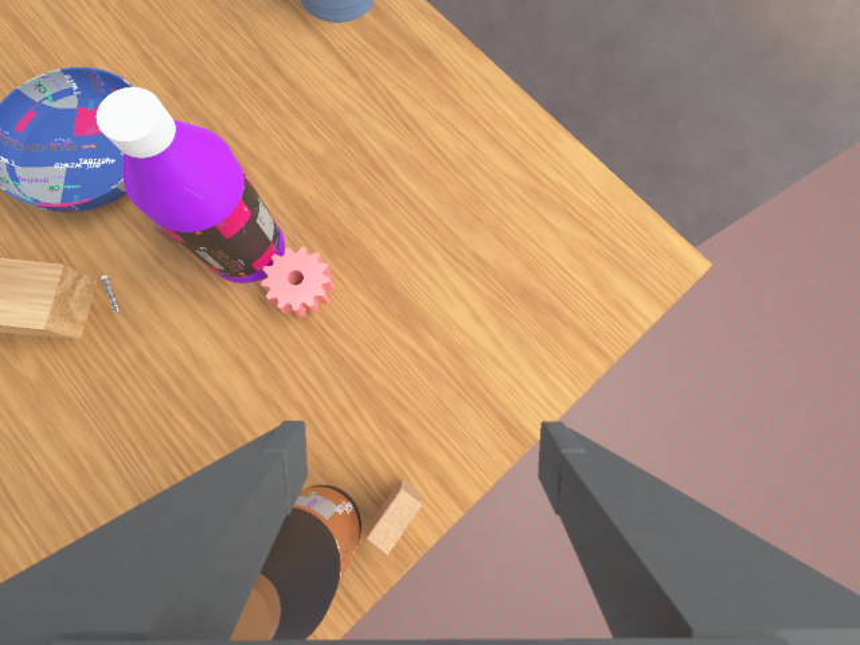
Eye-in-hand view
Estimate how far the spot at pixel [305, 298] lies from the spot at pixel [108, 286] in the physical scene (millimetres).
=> 158
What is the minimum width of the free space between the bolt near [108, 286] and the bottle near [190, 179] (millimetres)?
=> 74
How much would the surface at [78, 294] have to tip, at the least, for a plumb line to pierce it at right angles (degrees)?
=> 90
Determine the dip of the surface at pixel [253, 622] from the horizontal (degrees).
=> 0
